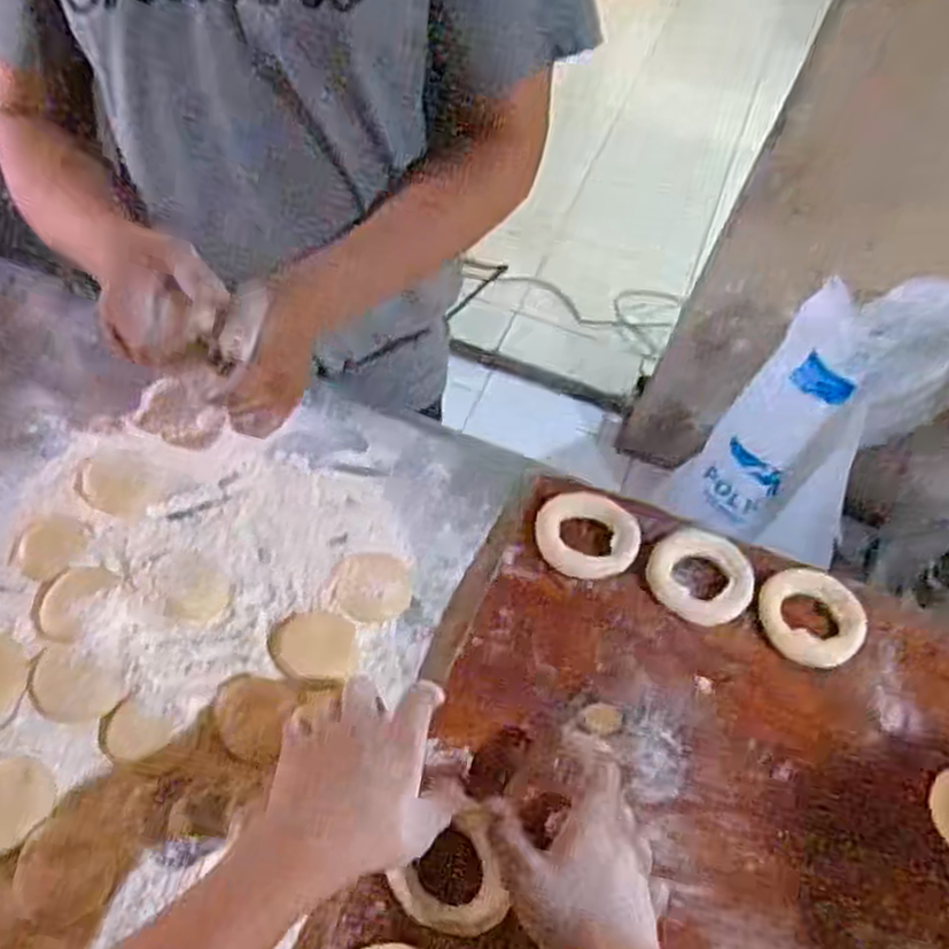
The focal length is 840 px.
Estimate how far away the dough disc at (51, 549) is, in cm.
64.8
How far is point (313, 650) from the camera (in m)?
0.63
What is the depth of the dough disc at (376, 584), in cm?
65.9
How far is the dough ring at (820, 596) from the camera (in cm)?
64.1
